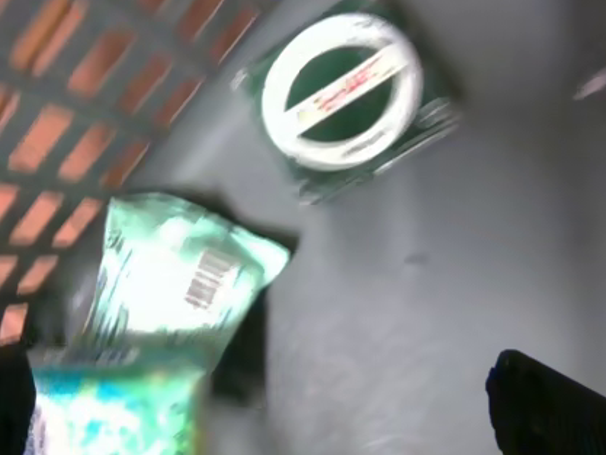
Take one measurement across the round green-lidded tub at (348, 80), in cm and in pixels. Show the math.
Physical span: about 6.2 cm
Edges: (309, 24), (390, 163)
Span in pixels = sqrt((390 - 309)^2 + (163 - 24)^2) = 161 px
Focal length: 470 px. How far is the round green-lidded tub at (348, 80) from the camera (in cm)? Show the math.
Depth = focal length * physical span / span in pixels = 470 * 6.2 / 161 = 18.1 cm
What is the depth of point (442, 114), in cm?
16.6
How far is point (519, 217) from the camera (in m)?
0.178
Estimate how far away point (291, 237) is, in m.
0.207
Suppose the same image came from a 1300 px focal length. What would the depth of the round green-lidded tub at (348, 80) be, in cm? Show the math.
Depth = focal length * physical span / span in pixels = 1300 * 6.2 / 161 = 50.1 cm
